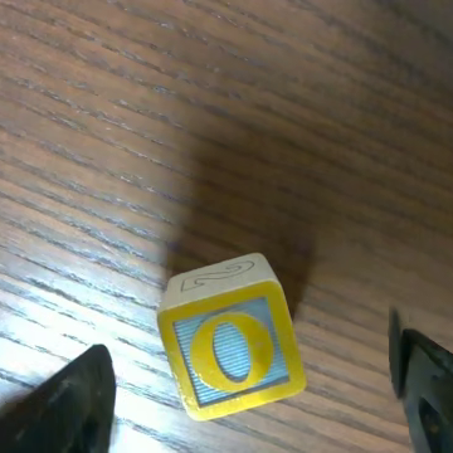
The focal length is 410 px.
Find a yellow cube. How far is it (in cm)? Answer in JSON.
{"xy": [224, 312], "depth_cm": 9.1}
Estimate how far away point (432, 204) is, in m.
0.124
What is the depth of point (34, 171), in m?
0.115
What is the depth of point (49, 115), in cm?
11.3
